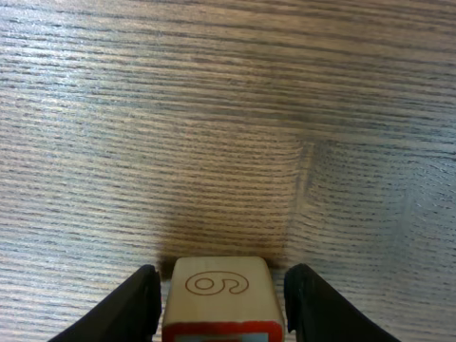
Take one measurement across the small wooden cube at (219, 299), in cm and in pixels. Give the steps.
Real size ≈ 2.9 cm
Opposite edges: (168, 299), (276, 299)
Size in pixels = 276 − 168 = 108 px
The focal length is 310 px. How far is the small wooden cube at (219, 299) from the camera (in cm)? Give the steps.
Distance from the camera = focal length × real size ÷ size in pixels = 310 × 2.9 ÷ 108 = 8.3 cm
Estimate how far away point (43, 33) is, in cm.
8.6
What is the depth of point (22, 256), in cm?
10.2
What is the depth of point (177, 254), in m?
0.103
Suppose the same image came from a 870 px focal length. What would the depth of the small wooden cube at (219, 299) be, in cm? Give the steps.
Distance from the camera = focal length × real size ÷ size in pixels = 870 × 2.9 ÷ 108 = 23.4 cm
